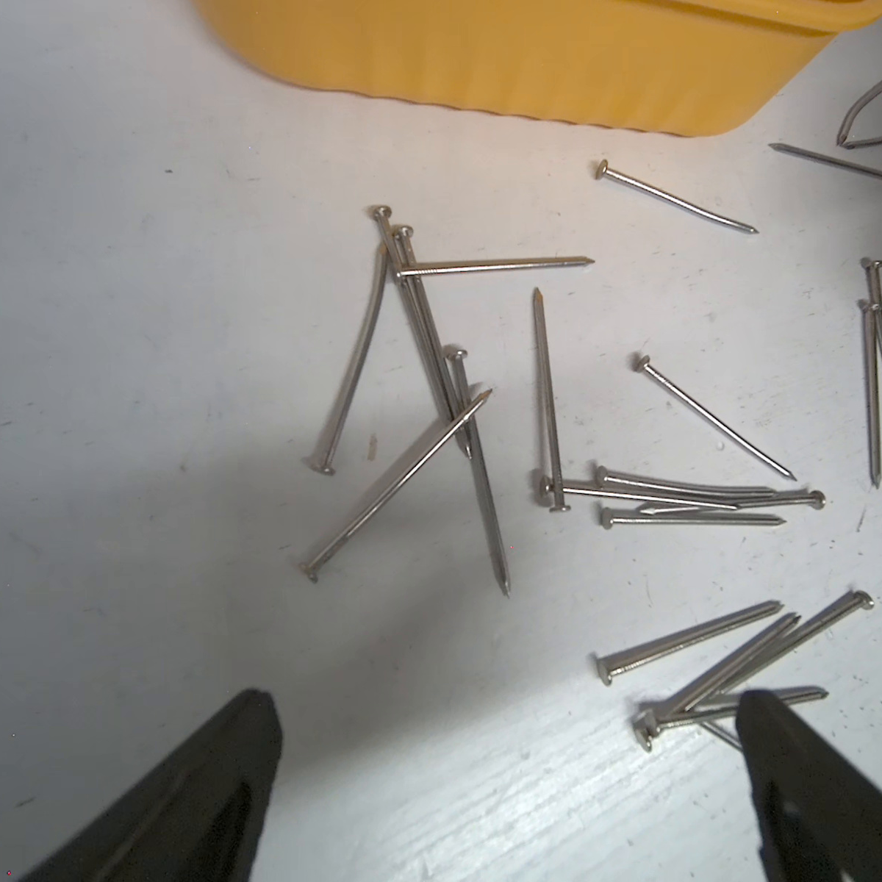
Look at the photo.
To center the nail at pixel column 605, row 173 on the gripper's axis, what sideways and vertical motion is required? 3.6 cm to the right, then 8.5 cm up.
tool tip to the shallow yellow plastic storage box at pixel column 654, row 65, distance please ~18.4 cm.
Does the TCP fall short of the nail at pixel column 605, row 173 after 25 cm along its heading? No.
